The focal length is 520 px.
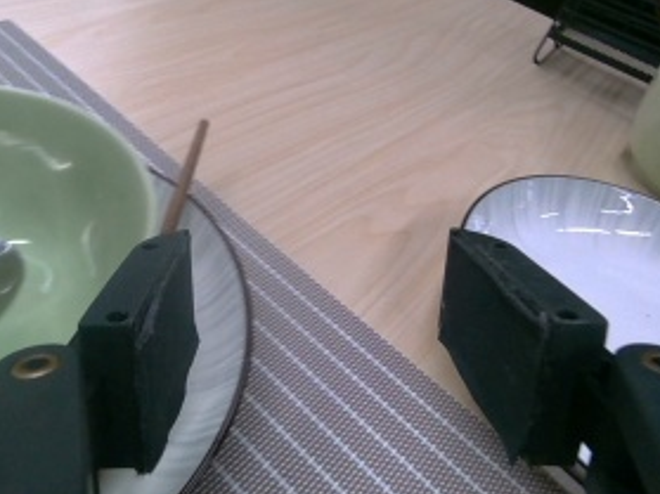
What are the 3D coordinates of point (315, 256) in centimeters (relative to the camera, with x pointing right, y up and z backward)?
(-0.8, -0.4, -25.0)

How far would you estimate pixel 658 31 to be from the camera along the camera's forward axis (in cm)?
46.9

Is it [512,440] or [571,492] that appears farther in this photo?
[571,492]

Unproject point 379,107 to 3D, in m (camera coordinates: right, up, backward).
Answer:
(0.034, 0.098, -0.363)

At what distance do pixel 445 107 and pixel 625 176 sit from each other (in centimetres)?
13.3

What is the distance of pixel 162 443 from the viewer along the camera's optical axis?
77mm

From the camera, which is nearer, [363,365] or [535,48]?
[363,365]

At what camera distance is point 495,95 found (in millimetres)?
421

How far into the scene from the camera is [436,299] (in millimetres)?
253

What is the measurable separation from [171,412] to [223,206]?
0.601 feet

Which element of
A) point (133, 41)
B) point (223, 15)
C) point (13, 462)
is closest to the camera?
point (13, 462)

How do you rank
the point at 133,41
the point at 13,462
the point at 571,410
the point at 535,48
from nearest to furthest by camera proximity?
the point at 13,462 → the point at 571,410 → the point at 133,41 → the point at 535,48

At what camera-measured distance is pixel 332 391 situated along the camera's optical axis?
0.204 meters

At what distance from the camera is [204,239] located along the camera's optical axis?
0.201 m

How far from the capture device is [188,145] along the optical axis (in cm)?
28.2

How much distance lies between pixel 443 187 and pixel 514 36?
29.1 centimetres

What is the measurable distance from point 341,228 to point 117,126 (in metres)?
0.138

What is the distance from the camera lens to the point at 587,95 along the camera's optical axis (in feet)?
1.523

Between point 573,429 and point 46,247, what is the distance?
0.179 m

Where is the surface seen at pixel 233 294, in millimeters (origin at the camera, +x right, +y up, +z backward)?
(-36, -17, -185)

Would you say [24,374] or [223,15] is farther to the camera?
[223,15]

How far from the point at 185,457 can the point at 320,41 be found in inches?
13.80

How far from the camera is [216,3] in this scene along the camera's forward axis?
0.413m
